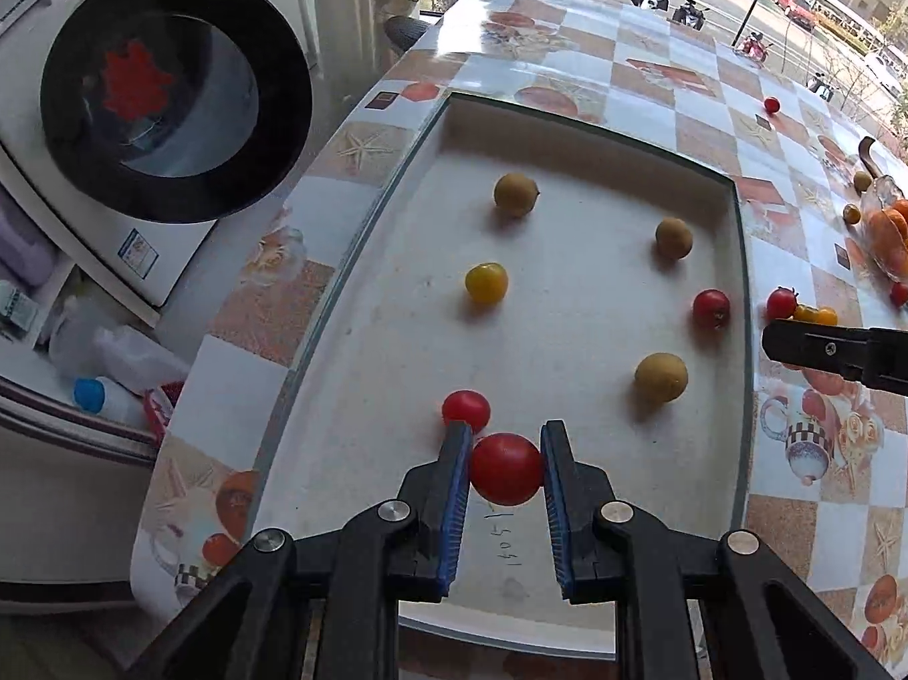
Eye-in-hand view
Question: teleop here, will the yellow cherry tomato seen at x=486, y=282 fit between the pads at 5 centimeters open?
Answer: yes

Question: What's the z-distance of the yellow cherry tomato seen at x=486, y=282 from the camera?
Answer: roughly 20.5 centimeters

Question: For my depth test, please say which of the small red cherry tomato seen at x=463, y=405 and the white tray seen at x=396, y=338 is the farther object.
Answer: the white tray

